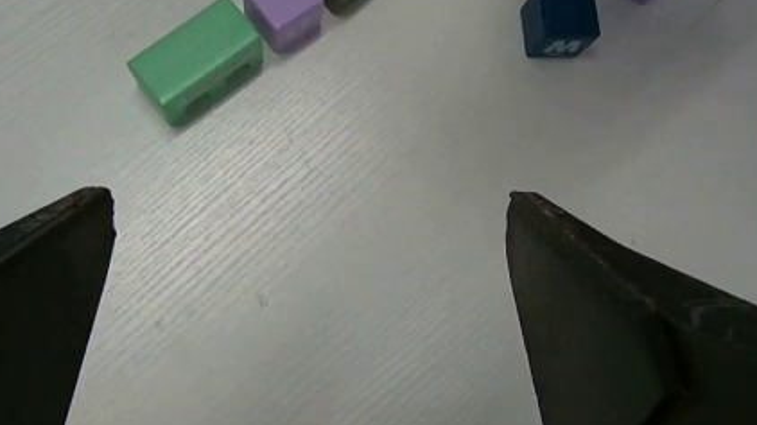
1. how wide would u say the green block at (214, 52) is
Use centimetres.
4.0 cm
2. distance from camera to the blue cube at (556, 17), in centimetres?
35.5 cm
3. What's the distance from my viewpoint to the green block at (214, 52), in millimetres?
336 mm
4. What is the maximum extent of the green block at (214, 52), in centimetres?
5.9 cm
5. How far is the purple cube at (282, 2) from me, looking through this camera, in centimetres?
34.4 cm
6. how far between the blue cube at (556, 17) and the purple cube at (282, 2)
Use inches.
5.4 in
